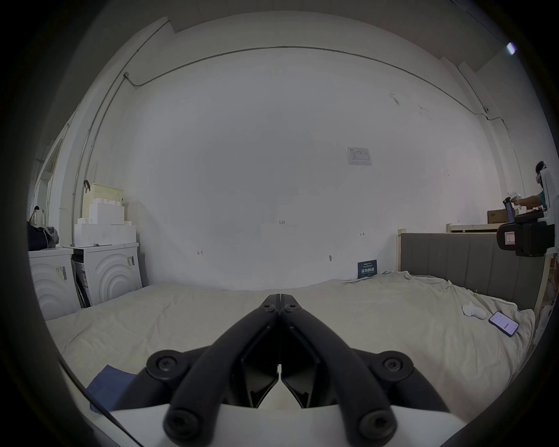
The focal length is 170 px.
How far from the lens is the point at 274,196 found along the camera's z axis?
117.9 centimetres

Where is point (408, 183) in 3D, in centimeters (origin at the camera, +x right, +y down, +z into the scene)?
(116.7, -36.8, 117.6)

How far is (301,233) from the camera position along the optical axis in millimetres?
1165

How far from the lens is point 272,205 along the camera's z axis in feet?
3.859

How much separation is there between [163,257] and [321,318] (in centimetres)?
129.5

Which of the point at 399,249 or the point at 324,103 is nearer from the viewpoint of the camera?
the point at 399,249

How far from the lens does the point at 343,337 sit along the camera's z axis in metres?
0.461

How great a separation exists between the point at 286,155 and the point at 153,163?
49.37 inches

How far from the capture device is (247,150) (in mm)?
1197

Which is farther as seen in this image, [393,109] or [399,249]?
[393,109]

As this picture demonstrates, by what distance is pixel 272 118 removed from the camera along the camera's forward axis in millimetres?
1208

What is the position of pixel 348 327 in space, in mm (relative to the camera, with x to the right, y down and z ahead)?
(259, 396, 515)

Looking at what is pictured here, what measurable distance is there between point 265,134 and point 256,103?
1.223ft

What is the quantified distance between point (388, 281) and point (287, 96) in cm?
170.6

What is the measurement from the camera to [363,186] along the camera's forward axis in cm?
117.8

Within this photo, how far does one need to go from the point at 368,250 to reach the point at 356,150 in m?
0.825

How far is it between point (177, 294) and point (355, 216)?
4.538 ft

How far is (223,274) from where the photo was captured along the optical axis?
1.149 metres

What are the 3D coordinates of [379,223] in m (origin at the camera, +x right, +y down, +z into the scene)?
(0.794, -0.003, 1.164)

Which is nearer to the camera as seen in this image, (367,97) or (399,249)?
(399,249)

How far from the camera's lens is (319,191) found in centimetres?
117.9
